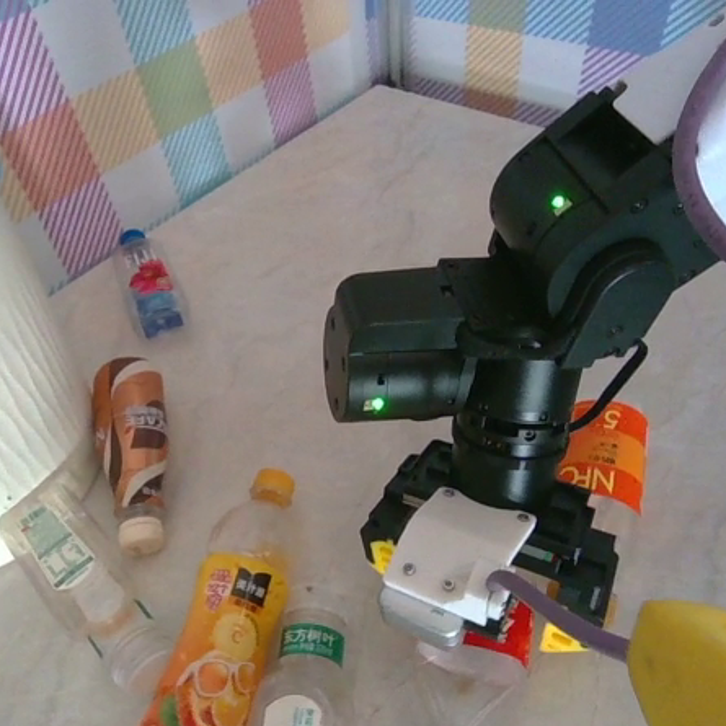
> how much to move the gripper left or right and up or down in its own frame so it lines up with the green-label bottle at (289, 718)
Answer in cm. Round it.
1 cm left / 24 cm down
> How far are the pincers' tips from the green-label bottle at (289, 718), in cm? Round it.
29 cm
